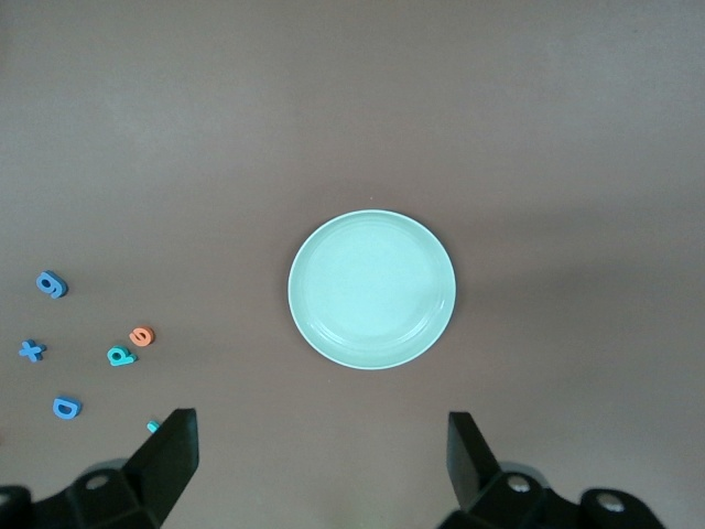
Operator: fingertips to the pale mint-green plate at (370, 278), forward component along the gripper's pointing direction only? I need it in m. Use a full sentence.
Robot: Along where the gripper points, the separation between its tips and the pale mint-green plate at (370, 278) is 0.36m.
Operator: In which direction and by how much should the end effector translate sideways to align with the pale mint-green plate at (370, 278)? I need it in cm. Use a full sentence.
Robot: The TCP must translate sideways to align with the pale mint-green plate at (370, 278), by 3cm right.
